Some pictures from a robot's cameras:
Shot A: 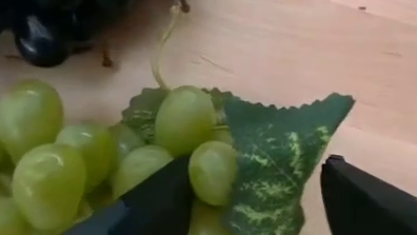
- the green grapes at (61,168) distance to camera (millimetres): 98
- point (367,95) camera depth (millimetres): 138
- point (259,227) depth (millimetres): 97
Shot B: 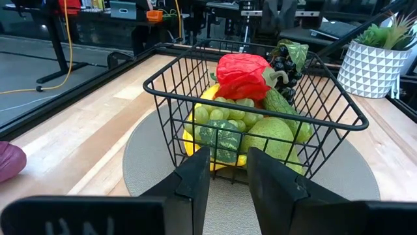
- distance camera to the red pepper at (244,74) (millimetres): 305
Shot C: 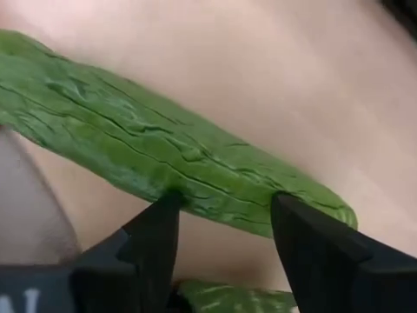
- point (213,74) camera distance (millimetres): 114
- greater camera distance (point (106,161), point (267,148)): point (267,148)
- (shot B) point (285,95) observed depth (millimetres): 389
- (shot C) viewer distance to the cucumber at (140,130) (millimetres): 96
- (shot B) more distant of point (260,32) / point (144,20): point (144,20)
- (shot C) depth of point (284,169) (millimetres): 110
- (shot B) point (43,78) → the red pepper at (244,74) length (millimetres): 3131
